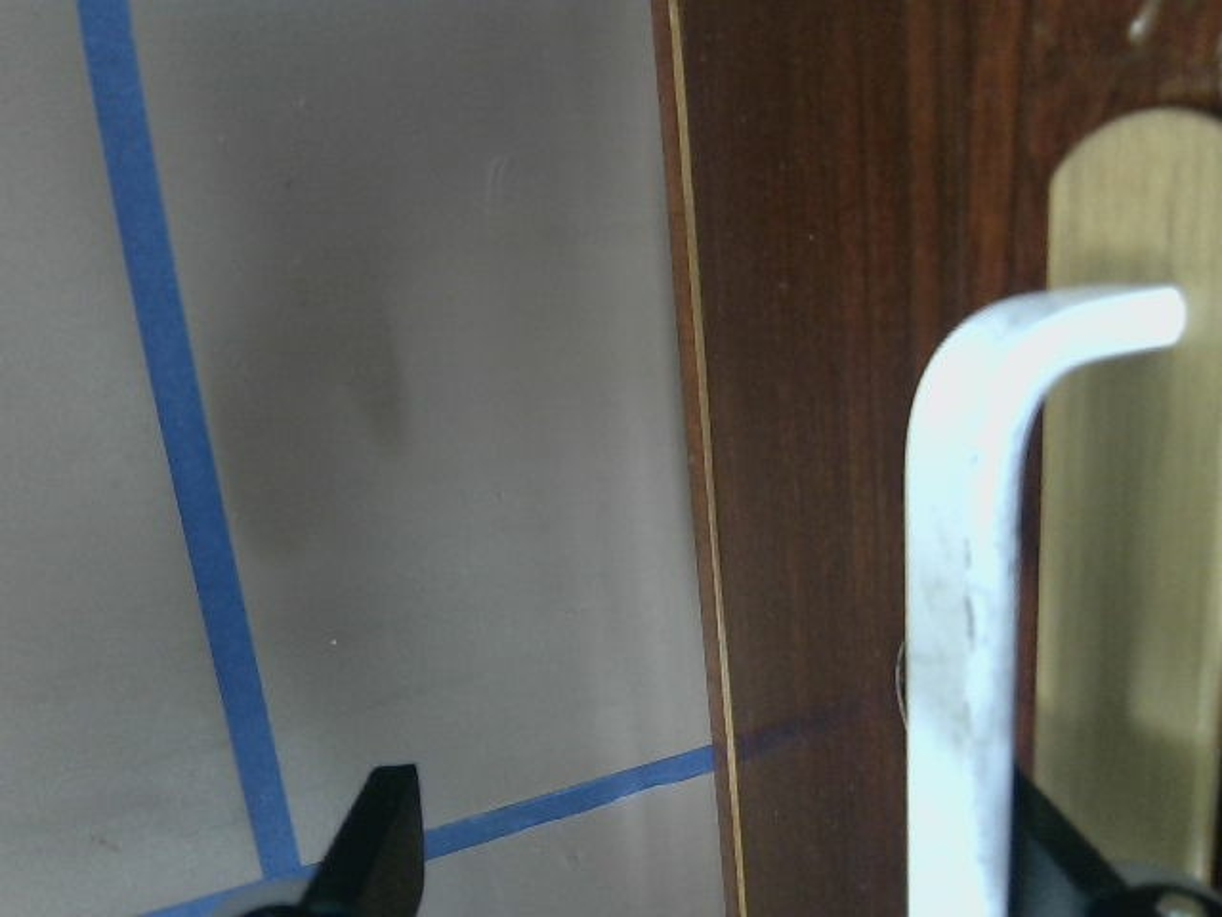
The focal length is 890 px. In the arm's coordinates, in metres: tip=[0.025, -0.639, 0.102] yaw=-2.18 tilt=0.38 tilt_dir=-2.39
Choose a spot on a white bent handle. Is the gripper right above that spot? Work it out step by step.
White bent handle: pixel (986, 383)
Spot straight below the gripper: (528, 598)
Gap right in the picture ~ 0.015 m
Gap up in the picture ~ 0.075 m
Picture right, in the arm's axes = (cos(yaw), sin(yaw)) = (cos(-2.18), sin(-2.18)) = (-0.572, -0.820)
Picture up, in the arm's axes = (-sin(yaw), cos(yaw)) = (0.820, -0.572)
Move = gap right * picture right + gap up * picture up = 0.015 * (-0.572, -0.820) + 0.075 * (0.820, -0.572) = (0.053, -0.055) m
New position = tip + move = (0.025, -0.639) + (0.053, -0.055) = (0.078, -0.694) m
Length of the move = sqrt(0.053**2 + (-0.055)**2) = 0.076 m
Lined up (within 0.02 m)? 0.076 >= 0.02, so no
